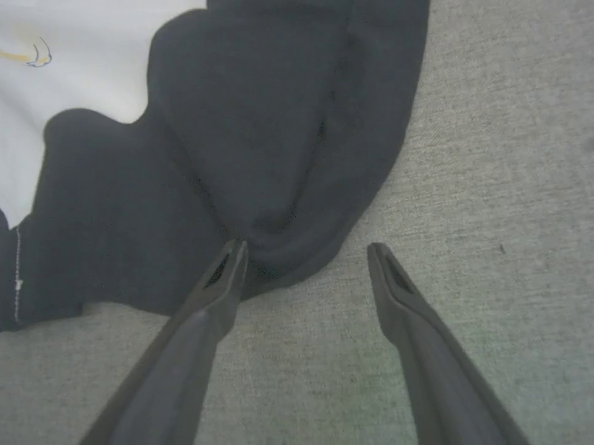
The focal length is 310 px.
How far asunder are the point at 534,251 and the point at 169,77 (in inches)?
6.80

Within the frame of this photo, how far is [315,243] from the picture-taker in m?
0.119

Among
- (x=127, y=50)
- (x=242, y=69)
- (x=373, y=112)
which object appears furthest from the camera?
(x=127, y=50)

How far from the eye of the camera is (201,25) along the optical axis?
15.4 centimetres

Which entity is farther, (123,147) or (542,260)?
(123,147)

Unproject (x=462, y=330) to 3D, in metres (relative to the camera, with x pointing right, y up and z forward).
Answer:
(0.056, -0.036, 0.102)

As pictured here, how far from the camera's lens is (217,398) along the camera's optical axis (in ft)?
0.390

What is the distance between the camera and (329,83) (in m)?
0.134

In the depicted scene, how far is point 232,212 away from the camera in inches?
5.01

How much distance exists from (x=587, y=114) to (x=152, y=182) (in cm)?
18.4

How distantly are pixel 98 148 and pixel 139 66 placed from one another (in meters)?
0.051

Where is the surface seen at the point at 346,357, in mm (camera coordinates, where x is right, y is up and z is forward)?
(18, -50, 112)

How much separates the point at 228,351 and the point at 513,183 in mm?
125

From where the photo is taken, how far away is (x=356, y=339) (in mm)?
112

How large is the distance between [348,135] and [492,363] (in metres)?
0.096

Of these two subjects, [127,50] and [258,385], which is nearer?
[258,385]

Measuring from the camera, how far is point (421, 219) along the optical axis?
11.2cm

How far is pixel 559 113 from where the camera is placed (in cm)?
11.0

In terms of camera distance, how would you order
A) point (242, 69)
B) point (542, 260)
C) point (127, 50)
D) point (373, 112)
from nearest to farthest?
point (542, 260) → point (373, 112) → point (242, 69) → point (127, 50)

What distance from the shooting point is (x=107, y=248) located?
0.489ft

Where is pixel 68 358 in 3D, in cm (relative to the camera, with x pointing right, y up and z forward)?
(-11.0, -6.6, 14.3)

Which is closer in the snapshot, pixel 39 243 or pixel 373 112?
pixel 373 112

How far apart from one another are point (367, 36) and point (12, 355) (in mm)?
235
